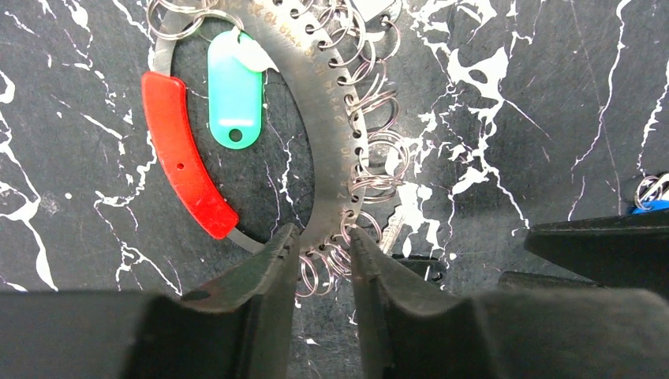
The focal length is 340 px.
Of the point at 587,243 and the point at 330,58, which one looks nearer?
the point at 587,243

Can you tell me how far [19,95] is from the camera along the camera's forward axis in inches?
5.70

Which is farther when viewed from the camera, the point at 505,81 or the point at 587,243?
the point at 505,81

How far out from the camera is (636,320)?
3.2 cm

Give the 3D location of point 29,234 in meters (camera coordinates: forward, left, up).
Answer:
(0.170, 0.150, -0.021)

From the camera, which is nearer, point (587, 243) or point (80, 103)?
point (587, 243)

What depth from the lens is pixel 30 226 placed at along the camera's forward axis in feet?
0.551

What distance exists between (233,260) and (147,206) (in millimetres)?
51

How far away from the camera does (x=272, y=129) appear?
6.17 inches

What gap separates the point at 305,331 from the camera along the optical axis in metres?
0.203

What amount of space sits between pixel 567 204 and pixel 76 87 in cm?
24.4

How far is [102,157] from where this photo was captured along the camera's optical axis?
0.516ft

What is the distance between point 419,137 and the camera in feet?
0.532

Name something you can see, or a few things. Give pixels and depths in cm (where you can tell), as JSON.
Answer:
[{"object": "keyring", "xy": [327, 118]}, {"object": "green-headed tag", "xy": [233, 87], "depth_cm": 14.5}]

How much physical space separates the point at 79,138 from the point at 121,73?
3.8 centimetres

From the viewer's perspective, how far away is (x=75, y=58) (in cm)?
14.1

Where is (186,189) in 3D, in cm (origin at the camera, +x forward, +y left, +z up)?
(16.0, 6.7, 0.2)

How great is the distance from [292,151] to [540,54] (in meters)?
0.120
